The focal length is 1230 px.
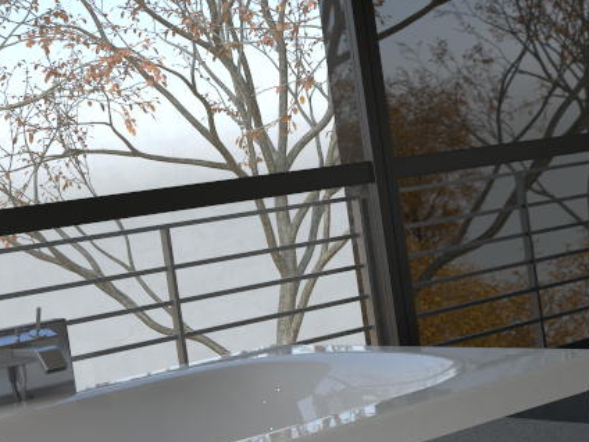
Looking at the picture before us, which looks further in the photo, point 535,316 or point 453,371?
point 535,316

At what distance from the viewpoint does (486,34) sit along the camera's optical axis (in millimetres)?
4797

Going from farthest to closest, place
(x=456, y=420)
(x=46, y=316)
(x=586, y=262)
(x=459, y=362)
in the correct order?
(x=46, y=316)
(x=586, y=262)
(x=459, y=362)
(x=456, y=420)

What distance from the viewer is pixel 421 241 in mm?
5188

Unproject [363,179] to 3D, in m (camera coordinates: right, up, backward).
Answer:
(0.28, 0.17, -5.24)

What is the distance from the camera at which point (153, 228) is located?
786 centimetres

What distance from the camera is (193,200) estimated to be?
4683 millimetres

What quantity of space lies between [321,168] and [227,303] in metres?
1.63

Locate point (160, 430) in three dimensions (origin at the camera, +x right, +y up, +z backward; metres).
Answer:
(-0.39, -0.61, -3.56)

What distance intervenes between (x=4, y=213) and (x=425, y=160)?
5.92ft

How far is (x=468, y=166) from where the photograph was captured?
4945 millimetres

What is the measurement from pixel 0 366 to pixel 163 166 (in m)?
2.98

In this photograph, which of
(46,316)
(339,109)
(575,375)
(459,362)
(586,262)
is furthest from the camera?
(339,109)

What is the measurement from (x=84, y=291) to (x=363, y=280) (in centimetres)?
380

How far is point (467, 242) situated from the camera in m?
5.00

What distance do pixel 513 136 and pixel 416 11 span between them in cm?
69

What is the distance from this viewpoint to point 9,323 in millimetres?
5600

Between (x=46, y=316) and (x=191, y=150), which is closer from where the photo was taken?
(x=46, y=316)

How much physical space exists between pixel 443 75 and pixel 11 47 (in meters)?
2.23

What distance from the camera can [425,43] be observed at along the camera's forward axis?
5.04 m

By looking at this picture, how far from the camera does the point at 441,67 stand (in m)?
4.99

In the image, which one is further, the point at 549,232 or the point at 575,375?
the point at 549,232

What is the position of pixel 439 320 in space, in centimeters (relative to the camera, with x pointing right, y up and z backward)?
(59, -41, -516)
